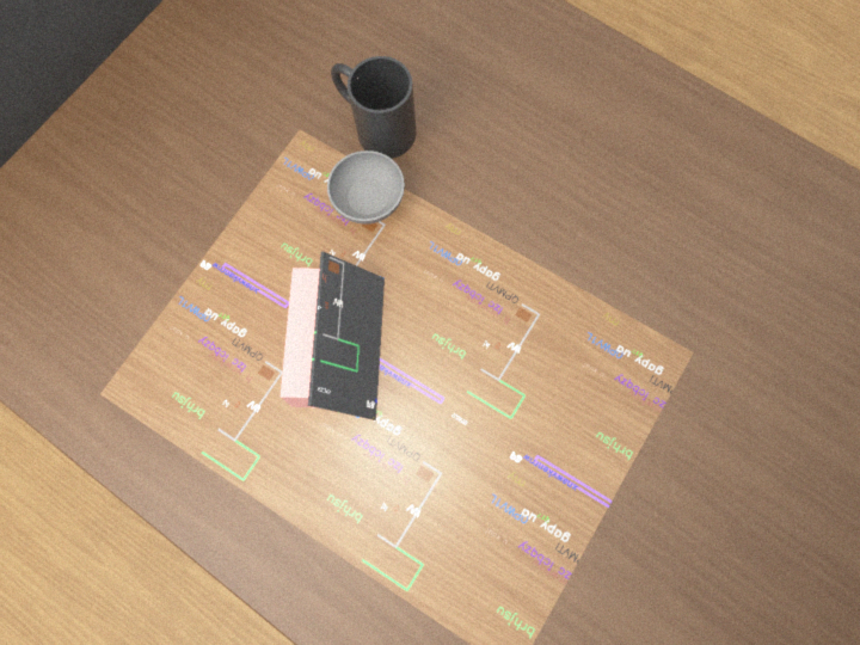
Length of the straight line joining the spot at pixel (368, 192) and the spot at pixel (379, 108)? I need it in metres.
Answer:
0.104 m.
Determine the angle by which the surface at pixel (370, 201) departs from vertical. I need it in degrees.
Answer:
90 deg.
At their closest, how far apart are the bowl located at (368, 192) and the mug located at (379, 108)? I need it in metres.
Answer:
0.009 m.
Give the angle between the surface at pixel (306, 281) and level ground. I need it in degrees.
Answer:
0 deg.
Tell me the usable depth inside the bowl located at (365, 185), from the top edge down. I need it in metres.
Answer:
0.026 m.
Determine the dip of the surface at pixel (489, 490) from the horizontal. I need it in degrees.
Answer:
0 deg.
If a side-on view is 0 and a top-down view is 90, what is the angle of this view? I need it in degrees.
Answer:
74 deg.
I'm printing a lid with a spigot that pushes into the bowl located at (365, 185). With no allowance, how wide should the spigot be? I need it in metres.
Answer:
0.077 m.
